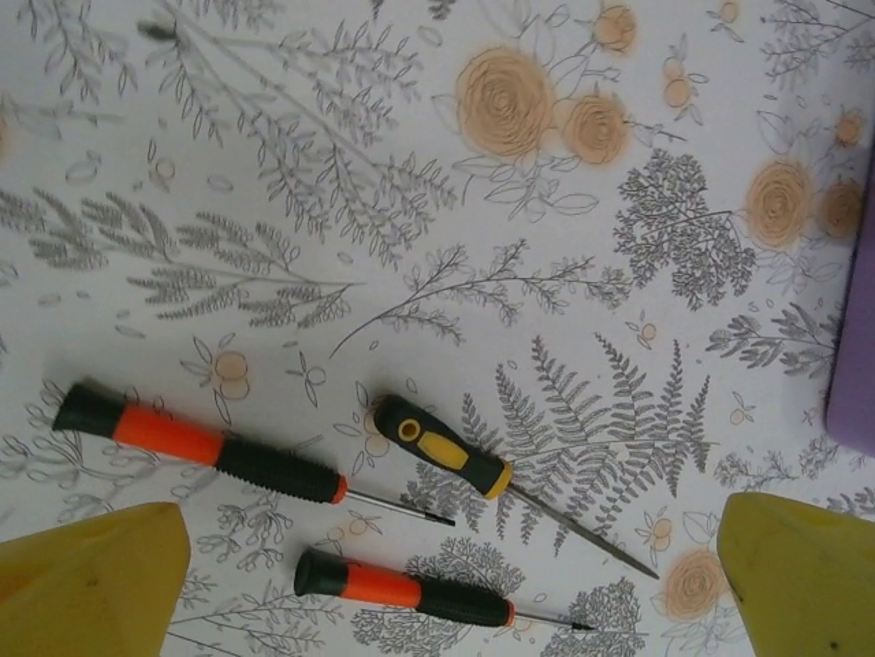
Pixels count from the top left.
Per the wrist feed, pointing the jaws at the long screwdriver near column 323, row 574 needs a move down.
In this image, the long screwdriver near column 323, row 574 sits on the gripper's left.
The approach depth from the fingertips to the long screwdriver near column 323, row 574 is about 0.066 m.
